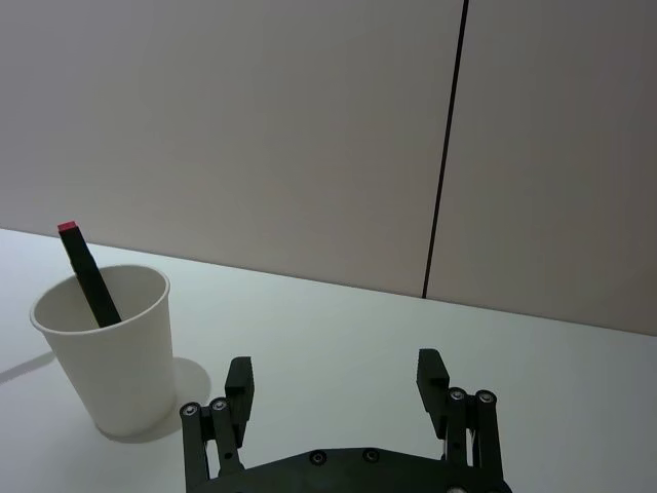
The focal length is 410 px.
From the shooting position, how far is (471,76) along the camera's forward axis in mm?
363

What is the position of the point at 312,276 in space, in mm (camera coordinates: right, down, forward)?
(-17, 38, 513)

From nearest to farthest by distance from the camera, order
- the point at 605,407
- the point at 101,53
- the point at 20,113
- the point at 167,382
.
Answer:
the point at 167,382
the point at 605,407
the point at 101,53
the point at 20,113

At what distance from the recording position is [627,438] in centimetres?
32.0

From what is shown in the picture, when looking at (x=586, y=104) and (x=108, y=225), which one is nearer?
(x=586, y=104)

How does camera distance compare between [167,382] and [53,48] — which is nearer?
[167,382]

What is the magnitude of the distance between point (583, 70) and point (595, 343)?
26.7cm

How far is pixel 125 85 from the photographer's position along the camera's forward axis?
0.46 meters

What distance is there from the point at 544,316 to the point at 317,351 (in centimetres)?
25.9

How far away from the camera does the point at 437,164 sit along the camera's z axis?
1.337ft

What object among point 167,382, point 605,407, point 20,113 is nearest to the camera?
point 167,382

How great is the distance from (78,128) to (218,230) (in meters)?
0.22

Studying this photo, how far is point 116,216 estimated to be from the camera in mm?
557

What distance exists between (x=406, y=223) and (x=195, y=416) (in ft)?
1.13

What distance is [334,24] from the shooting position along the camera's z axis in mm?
375

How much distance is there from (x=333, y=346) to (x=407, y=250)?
14.0 centimetres

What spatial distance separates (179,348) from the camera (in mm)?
400

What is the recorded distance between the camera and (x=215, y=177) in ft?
1.60

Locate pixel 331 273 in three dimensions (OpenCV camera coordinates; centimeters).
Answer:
(0.6, 3.3, 50.3)

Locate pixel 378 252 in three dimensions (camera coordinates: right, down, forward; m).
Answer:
(0.061, 0.006, 0.472)

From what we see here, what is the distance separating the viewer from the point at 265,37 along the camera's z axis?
1.304 ft

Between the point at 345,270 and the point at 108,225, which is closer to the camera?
the point at 345,270

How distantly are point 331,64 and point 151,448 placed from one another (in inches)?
14.50
